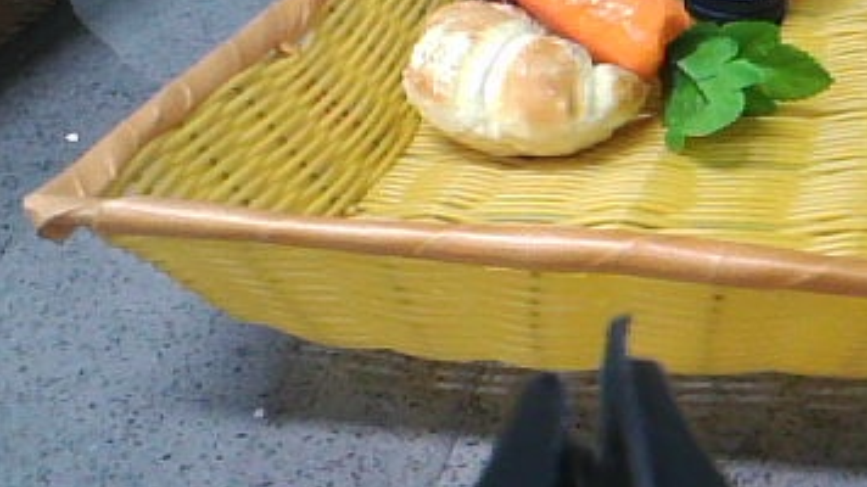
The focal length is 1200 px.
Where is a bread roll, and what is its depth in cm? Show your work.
Location: (495, 81)
Edges: (422, 36), (603, 140)
Size in the image = √((603 - 422)² + (140 - 36)²) = 209 px
Actual size ≈ 7.7 cm
Depth = focal length × actual size / size in the image = 1200 × 7.7 / 209 = 44.2 cm
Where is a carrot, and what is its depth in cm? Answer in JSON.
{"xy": [619, 15], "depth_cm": 46.8}
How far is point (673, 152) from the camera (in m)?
0.452
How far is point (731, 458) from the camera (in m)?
0.331
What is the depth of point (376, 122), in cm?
46.5
